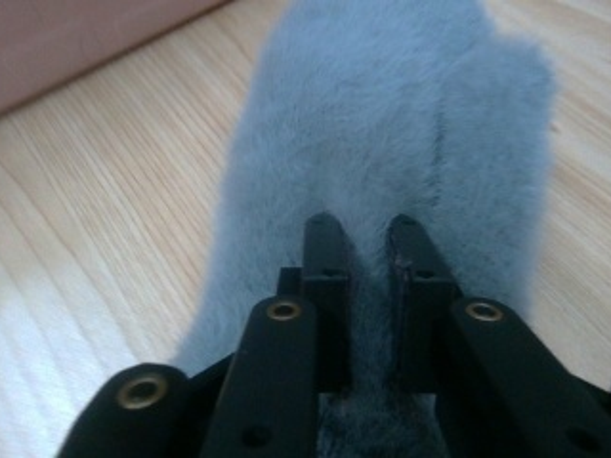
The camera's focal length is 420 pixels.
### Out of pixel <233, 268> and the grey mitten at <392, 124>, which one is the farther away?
the grey mitten at <392, 124>

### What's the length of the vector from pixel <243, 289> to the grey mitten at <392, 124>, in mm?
Looks like 70 millimeters.

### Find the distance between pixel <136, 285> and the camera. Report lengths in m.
Approximately 0.126 meters.

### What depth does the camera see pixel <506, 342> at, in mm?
62 millimeters.

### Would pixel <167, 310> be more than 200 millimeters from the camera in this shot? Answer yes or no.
no

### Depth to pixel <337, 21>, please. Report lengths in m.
About 0.163 meters from the camera.

